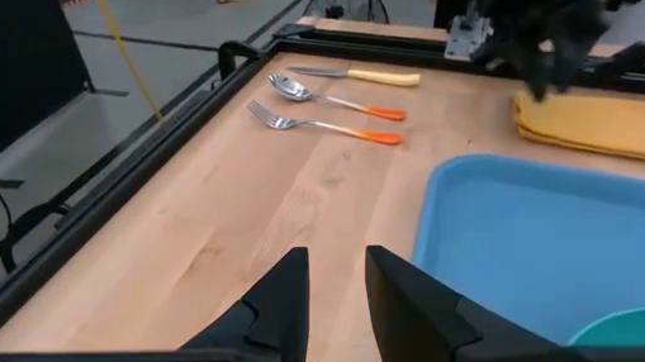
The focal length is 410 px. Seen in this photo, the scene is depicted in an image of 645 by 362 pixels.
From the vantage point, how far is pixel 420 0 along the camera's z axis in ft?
11.051

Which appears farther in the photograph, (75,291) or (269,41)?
(269,41)

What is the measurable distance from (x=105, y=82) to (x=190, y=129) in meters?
2.612

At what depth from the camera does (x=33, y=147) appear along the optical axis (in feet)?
6.981

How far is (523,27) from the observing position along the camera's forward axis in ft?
1.476

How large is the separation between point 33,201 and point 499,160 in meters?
2.032

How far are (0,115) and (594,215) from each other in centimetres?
257.0

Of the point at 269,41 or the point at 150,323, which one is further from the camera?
the point at 269,41

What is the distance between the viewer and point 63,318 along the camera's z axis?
12.85 inches

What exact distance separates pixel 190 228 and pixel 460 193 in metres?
0.282

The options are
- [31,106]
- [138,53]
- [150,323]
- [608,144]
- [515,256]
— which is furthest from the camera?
[138,53]

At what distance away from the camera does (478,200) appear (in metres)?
0.433

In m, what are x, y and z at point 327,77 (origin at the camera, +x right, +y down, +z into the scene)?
(0.007, -0.163, 0.653)

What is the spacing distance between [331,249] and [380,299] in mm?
297

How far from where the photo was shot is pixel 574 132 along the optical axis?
1.681ft

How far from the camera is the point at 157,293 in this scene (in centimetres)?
34.7

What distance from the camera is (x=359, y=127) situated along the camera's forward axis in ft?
1.791

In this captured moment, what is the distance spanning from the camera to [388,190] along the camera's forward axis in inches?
17.73

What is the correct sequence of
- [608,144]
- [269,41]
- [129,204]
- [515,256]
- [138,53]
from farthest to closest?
[138,53] > [269,41] > [608,144] > [129,204] > [515,256]

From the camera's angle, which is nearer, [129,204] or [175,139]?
[129,204]

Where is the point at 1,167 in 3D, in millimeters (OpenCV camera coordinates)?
(-1652, -69, 1990)

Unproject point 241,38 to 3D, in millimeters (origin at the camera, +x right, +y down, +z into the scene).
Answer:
(-652, -1139, 3259)

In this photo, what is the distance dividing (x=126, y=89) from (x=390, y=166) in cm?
263.0
